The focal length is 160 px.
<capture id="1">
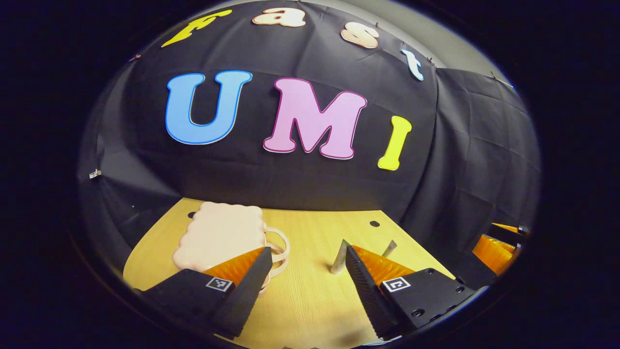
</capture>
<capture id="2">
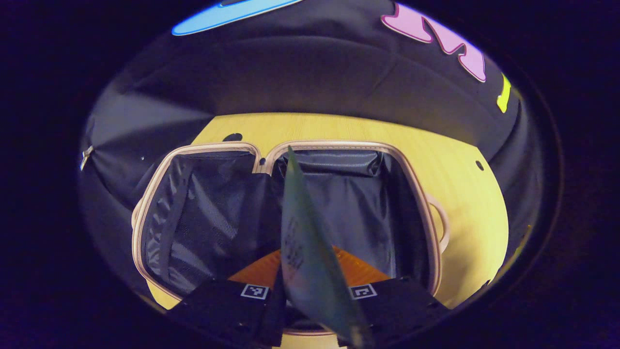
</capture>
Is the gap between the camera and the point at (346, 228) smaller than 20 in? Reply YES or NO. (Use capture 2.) YES
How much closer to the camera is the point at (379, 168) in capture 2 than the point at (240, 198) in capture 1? 14.2 in
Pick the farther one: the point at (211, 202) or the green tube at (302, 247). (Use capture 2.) the point at (211, 202)
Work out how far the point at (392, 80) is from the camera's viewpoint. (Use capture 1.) 20.8 in
